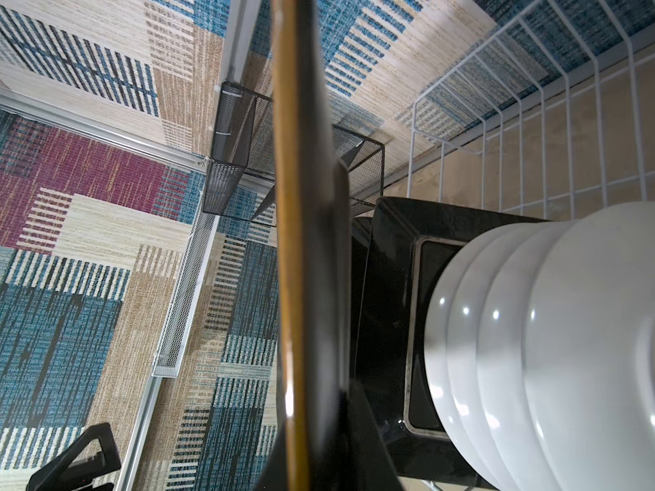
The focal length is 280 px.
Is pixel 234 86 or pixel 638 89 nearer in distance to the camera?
pixel 638 89

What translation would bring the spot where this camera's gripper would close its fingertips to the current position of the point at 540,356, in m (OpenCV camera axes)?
(0.117, 0.007, 0.055)

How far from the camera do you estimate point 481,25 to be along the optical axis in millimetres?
332

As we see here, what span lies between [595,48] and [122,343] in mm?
969

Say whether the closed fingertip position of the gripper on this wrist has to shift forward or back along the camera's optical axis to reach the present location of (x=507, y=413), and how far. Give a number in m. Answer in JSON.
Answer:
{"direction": "forward", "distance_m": 0.070}

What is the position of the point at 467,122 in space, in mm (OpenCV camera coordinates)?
(241, -199, 474)

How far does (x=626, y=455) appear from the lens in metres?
0.133

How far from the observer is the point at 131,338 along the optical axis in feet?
2.177

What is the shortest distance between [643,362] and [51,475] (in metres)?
0.430

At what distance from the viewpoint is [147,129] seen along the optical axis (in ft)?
2.162

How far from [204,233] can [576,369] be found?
74.6cm

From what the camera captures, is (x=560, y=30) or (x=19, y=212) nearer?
(x=560, y=30)

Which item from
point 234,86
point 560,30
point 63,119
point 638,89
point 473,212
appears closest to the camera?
point 473,212

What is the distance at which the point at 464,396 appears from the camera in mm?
187

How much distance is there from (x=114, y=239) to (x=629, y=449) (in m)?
0.864

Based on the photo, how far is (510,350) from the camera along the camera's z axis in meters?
0.166

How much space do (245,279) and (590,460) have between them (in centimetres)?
75.8

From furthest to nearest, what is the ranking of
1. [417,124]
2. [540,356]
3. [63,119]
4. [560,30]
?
[63,119] > [417,124] > [560,30] > [540,356]

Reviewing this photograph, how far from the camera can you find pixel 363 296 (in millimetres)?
239

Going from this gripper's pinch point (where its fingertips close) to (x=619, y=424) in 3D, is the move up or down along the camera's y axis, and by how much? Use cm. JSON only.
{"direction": "down", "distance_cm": 3.2}

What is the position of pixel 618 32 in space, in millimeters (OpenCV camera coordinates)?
(320, -219, 301)

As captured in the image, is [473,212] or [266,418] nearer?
[473,212]

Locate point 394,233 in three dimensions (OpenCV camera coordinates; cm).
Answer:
(5.8, -1.0, 24.3)

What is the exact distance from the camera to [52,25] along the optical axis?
0.410 metres

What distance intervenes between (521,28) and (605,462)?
0.398 meters

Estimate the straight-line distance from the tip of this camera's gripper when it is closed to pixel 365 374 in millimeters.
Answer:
144

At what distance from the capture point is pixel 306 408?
0.184 feet
